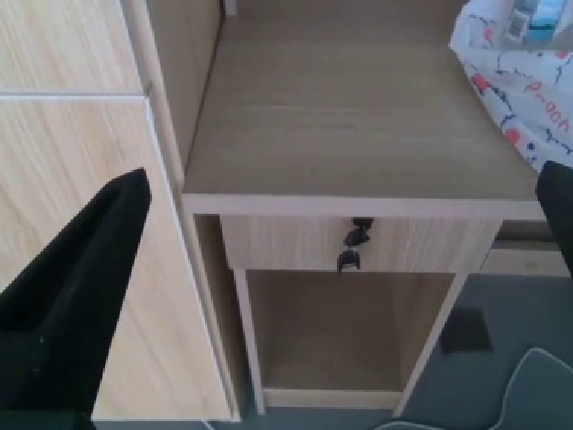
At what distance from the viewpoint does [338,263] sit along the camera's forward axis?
519 millimetres

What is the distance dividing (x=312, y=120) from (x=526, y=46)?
0.252 metres

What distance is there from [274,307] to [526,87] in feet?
2.208

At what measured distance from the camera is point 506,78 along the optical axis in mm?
485

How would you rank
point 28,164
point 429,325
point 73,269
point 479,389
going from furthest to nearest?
1. point 479,389
2. point 429,325
3. point 28,164
4. point 73,269

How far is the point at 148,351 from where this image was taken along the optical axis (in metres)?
0.706

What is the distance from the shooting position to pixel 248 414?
100.4cm

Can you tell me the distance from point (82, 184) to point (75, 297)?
396mm

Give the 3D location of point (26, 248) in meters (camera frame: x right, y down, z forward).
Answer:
(-0.274, 0.036, 0.529)

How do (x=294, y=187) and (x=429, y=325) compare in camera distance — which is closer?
(x=294, y=187)

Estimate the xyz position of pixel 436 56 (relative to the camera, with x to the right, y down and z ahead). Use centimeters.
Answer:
(18.2, -19.1, 59.8)

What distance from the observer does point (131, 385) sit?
31.40 inches

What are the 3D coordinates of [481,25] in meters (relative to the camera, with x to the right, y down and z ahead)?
(0.219, -0.214, 0.554)

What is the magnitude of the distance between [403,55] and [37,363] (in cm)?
59.4

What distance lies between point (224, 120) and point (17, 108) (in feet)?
0.651

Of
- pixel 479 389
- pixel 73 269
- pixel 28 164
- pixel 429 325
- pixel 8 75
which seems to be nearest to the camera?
pixel 73 269

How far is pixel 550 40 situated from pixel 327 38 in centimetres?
25.5

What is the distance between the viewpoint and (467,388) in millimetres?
1037

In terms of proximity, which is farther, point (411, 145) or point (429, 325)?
point (429, 325)

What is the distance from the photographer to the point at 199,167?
0.484m

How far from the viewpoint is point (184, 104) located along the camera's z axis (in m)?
0.465

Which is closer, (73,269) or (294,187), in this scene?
(73,269)

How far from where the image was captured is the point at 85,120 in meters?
0.397
